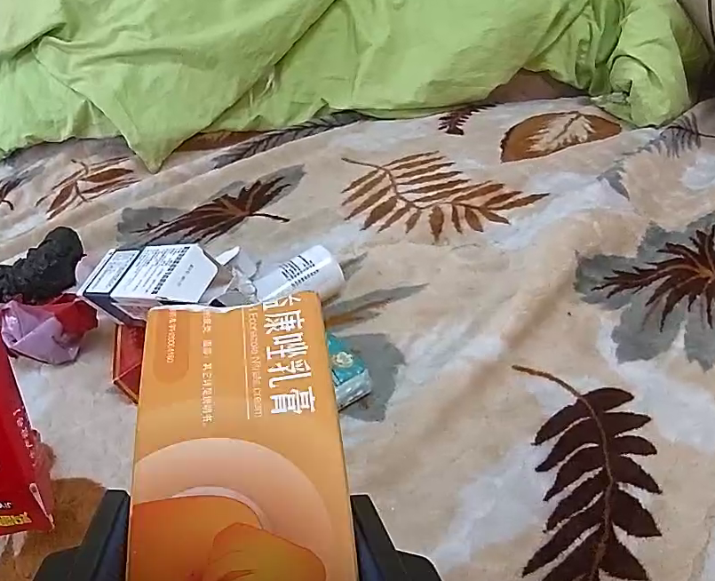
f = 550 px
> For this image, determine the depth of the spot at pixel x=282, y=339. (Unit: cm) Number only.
12.8
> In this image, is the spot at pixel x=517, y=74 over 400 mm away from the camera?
yes
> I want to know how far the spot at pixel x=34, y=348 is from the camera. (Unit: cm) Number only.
27.6
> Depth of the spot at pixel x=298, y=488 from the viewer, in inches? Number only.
4.1
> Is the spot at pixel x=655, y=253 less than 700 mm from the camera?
yes
